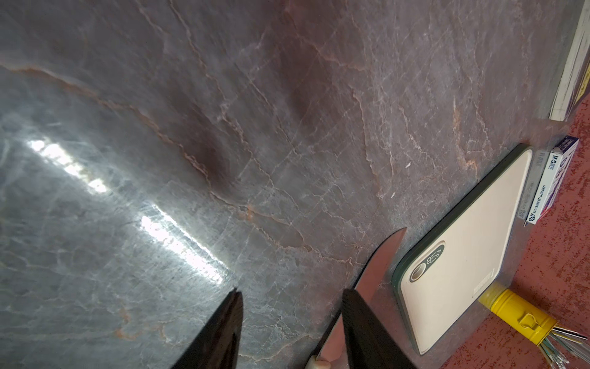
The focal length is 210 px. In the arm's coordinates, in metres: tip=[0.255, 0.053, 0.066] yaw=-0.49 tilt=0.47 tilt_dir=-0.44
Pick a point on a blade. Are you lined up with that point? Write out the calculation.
Blade: at (380, 265)
Spot straight below the gripper: (255, 227)
Error right in the picture ≈ 0.143 m
Error up in the picture ≈ -0.100 m
Picture right, in the arm's axes = (cos(yaw), sin(yaw)) = (cos(-0.49), sin(-0.49)) = (0.882, -0.471)
Picture up, in the arm's axes = (-sin(yaw), cos(yaw)) = (0.471, 0.882)
Move = error right × picture right + error up × picture up = 0.143 × (0.882, -0.471) + (-0.100) × (0.471, 0.882) = (0.079, -0.156) m
Goal = tip + move = (0.255, 0.053) + (0.079, -0.156) = (0.334, -0.103) m
Distance to move = √(0.079² + (-0.156)²) = 0.175 m
Lined up (within 0.02 m)? 0.175 ≥ 0.02, so no
